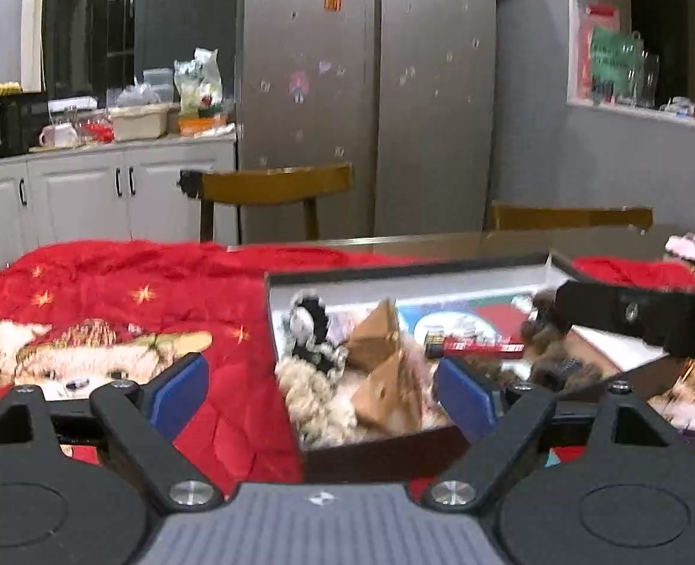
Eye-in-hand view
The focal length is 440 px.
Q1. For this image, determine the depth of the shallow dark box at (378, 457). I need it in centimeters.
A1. 21.9 cm

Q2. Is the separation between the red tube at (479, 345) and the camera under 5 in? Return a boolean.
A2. false

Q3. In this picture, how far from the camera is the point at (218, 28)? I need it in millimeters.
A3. 1801 mm

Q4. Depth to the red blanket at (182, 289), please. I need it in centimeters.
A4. 44.6 cm

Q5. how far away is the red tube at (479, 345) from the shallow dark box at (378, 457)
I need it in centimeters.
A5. 15.5 cm

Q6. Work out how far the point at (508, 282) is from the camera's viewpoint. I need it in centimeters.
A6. 45.9 cm

